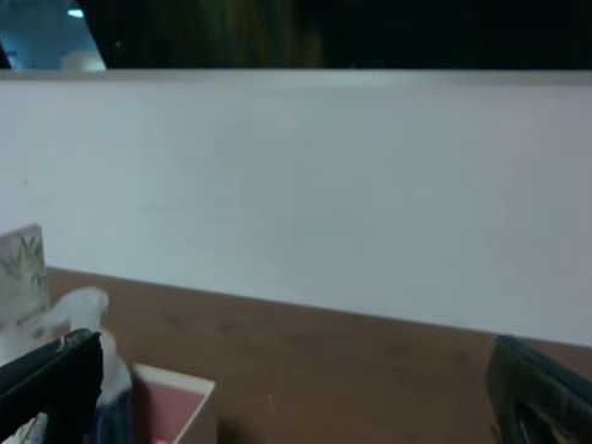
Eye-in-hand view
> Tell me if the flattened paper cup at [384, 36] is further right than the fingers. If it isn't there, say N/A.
N/A
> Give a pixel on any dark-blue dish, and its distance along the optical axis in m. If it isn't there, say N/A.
N/A
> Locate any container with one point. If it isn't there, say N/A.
[178, 400]
